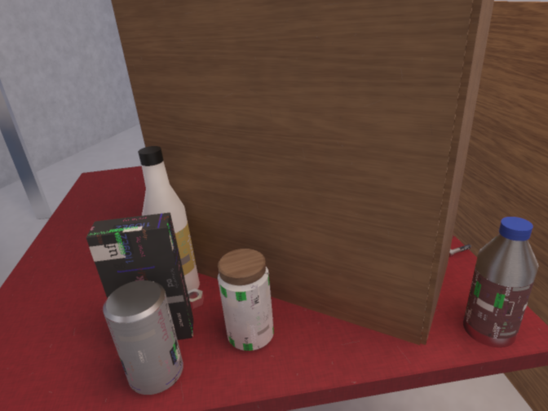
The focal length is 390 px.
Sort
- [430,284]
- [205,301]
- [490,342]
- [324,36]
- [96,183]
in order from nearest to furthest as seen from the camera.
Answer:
[324,36], [430,284], [490,342], [205,301], [96,183]

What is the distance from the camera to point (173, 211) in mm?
542

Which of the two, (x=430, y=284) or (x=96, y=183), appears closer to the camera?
(x=430, y=284)

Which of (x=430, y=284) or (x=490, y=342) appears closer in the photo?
(x=430, y=284)

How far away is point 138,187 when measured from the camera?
978 mm

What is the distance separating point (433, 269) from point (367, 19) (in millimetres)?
271

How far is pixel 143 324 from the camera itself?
0.41 meters

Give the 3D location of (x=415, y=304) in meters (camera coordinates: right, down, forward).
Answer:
(0.168, 0.118, 0.473)

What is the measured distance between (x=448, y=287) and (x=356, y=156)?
0.29 metres

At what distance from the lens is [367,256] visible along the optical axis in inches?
18.71

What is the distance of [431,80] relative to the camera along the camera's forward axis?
355mm

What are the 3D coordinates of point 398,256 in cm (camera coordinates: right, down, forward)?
(14.2, 5.8, 45.4)

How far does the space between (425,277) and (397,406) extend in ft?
2.77

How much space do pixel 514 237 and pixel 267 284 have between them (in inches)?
10.94

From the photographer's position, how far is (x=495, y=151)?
1.10m

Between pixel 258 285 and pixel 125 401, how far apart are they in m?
0.20

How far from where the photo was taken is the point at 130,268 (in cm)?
46.6

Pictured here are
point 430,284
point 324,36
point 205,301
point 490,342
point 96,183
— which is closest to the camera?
point 324,36

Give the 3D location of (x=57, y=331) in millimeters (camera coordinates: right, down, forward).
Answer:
(-309, 180, 557)

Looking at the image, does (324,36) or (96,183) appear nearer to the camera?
(324,36)

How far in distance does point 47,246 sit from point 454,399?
1121mm

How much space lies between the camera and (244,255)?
48.1cm

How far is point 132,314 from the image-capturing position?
1.322ft
